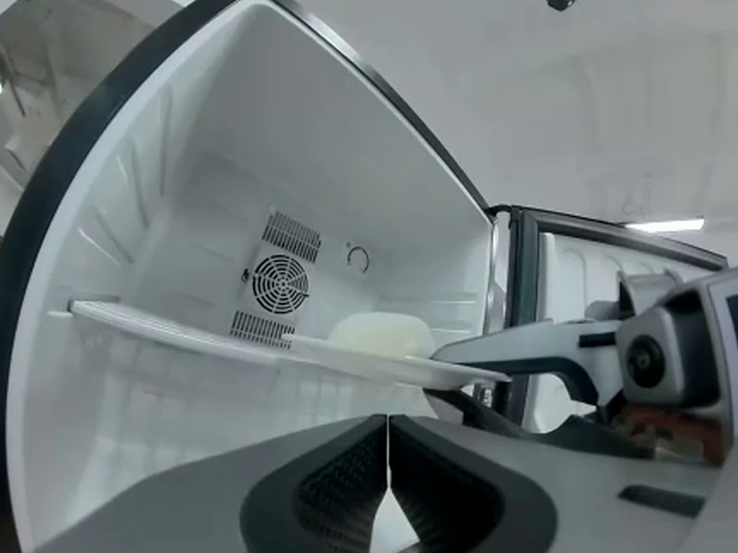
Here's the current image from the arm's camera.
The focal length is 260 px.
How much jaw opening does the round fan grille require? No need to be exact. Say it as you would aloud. eight centimetres
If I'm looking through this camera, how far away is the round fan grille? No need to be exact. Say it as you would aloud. thirty-four centimetres
